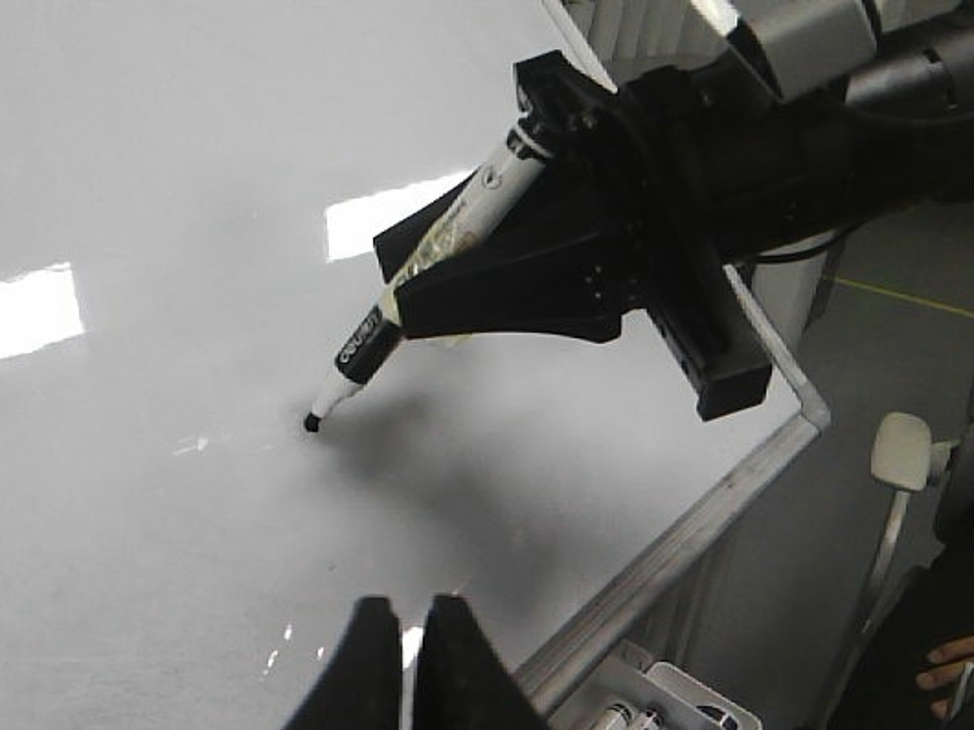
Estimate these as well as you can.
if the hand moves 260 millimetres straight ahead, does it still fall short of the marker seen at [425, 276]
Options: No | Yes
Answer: No
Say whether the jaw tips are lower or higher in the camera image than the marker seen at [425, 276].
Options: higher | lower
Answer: lower
